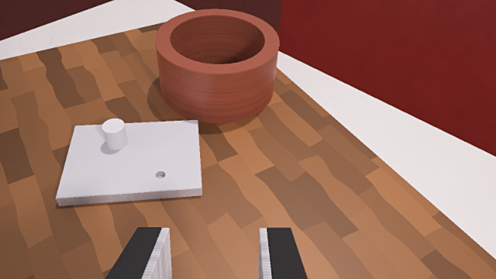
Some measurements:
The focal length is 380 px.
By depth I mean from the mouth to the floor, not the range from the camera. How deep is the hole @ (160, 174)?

4 millimeters

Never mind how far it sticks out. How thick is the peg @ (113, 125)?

15 millimeters

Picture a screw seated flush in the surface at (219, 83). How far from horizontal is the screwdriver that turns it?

0°

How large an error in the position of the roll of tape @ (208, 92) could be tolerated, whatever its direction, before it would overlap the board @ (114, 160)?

7 millimeters

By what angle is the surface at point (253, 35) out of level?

90°

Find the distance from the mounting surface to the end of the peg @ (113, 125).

16 millimeters

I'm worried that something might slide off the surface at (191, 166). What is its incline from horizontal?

0°

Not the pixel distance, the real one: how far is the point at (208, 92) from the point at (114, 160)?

82 millimeters

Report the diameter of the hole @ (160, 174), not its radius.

7 millimeters

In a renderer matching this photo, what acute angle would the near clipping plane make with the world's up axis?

45°

